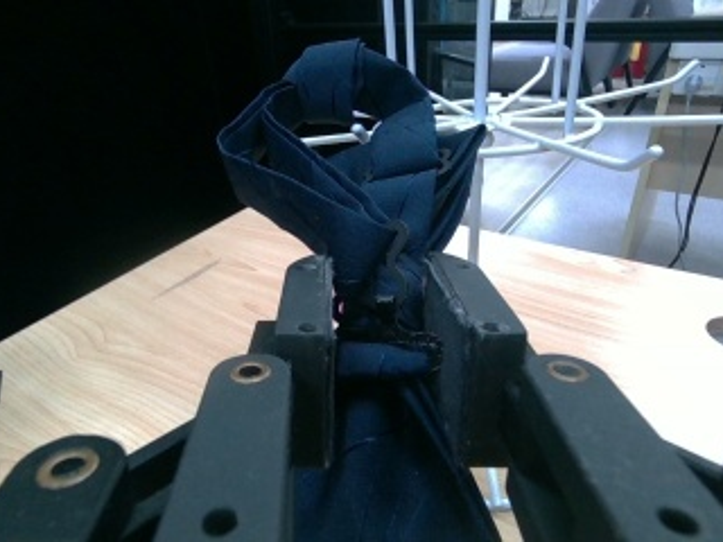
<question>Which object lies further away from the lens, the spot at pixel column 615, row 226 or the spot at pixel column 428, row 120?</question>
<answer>spot at pixel column 615, row 226</answer>
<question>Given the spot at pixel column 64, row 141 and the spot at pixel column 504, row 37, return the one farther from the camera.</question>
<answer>spot at pixel column 504, row 37</answer>
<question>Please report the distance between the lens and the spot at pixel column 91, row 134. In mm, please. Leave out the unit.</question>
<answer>998</answer>
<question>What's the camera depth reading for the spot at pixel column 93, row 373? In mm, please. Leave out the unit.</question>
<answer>394</answer>
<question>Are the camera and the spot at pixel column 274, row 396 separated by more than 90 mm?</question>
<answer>no</answer>
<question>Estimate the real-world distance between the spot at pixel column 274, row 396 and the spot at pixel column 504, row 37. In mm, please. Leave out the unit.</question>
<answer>1214</answer>
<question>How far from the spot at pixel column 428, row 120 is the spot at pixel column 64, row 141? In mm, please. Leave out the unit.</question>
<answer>1059</answer>
